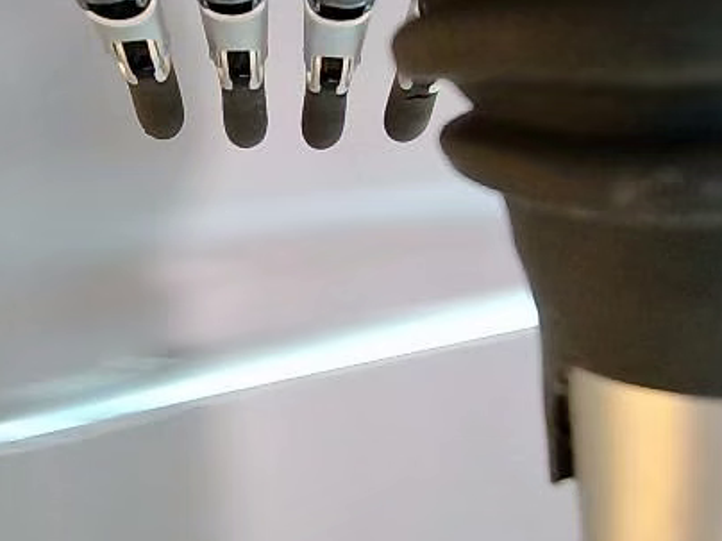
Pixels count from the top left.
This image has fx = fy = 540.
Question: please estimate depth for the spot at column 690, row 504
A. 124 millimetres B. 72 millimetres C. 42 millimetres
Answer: B

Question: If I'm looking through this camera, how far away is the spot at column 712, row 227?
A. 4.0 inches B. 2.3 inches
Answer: B

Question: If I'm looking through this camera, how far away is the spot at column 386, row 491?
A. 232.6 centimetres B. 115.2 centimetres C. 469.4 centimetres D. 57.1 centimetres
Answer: D

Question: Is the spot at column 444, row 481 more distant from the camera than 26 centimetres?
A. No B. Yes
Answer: B

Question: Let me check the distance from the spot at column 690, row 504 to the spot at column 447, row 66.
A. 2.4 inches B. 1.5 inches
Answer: A

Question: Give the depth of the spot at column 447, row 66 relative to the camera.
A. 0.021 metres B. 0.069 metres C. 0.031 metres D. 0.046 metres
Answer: B

